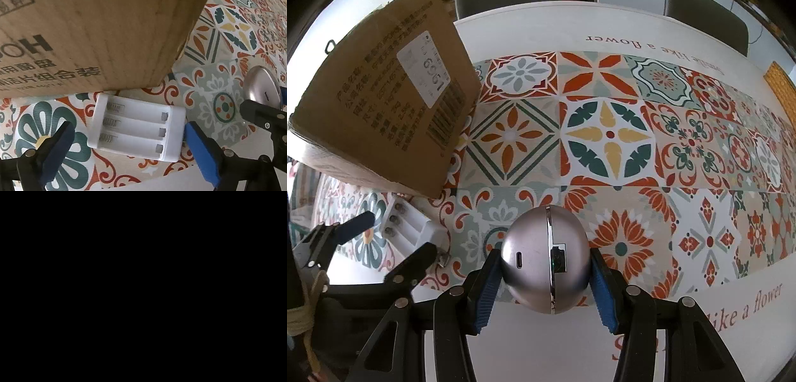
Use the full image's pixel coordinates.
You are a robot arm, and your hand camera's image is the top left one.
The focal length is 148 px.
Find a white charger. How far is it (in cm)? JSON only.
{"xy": [136, 129], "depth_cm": 11.6}
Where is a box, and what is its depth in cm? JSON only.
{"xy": [73, 3], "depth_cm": 3.6}
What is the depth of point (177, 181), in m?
0.105
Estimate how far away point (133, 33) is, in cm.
5.4
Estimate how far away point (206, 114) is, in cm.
12.6
